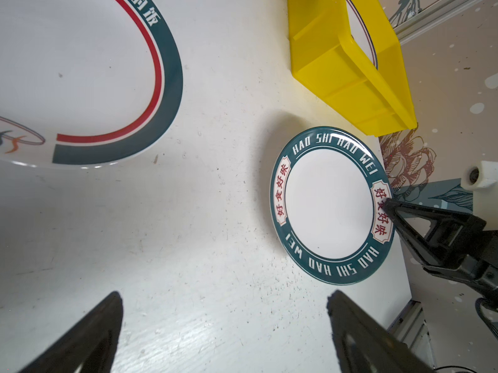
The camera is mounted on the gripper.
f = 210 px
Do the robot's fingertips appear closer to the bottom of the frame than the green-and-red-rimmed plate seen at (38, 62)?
Yes.

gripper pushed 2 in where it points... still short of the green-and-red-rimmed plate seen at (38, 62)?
yes

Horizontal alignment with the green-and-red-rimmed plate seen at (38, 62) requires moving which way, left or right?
My answer: left.

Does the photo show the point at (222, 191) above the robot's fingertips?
Yes.

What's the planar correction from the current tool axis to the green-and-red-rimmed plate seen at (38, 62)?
It's 5.0 in to the left and 3.6 in up in the gripper's frame.

